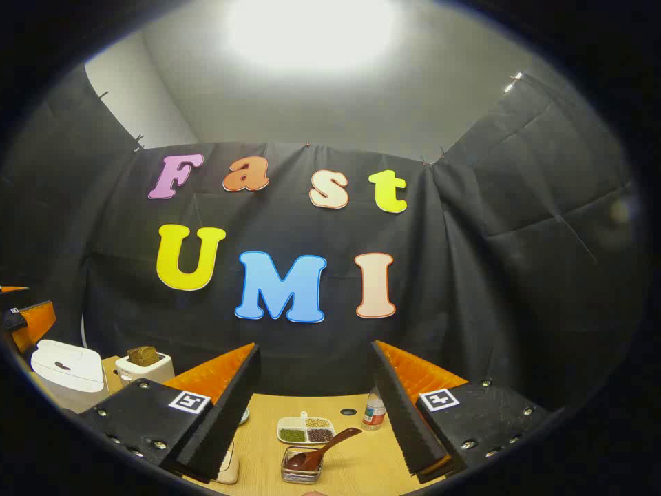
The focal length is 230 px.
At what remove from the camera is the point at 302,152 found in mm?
1133

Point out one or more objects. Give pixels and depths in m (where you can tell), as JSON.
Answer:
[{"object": "rice cooker", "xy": [69, 372]}, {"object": "bottle", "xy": [374, 412], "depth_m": 0.407}, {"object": "small clear container", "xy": [299, 470]}, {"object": "wooden table", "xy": [353, 468]}, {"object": "wooden spoon", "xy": [322, 448]}]

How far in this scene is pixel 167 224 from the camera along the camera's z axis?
0.791 metres

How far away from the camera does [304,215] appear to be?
3.177ft

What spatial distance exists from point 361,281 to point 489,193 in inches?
28.56

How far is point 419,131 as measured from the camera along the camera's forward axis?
2.128m

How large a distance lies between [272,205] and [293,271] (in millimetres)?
353

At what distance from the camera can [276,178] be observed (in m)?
1.015

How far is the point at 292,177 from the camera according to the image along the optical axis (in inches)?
40.89

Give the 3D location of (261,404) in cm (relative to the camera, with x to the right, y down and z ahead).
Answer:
(-21.7, 59.9, 53.8)

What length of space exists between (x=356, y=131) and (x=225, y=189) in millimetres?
2052

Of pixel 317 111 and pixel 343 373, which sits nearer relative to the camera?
pixel 343 373

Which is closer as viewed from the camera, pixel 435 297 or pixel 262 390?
pixel 262 390

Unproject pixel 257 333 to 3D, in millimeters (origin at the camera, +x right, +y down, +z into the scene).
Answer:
(-277, 371, 757)

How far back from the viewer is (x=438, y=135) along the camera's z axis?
2.129m

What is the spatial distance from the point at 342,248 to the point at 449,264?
49.1 centimetres

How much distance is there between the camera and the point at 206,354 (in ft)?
2.224

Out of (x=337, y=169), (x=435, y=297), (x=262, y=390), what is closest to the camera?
(x=262, y=390)
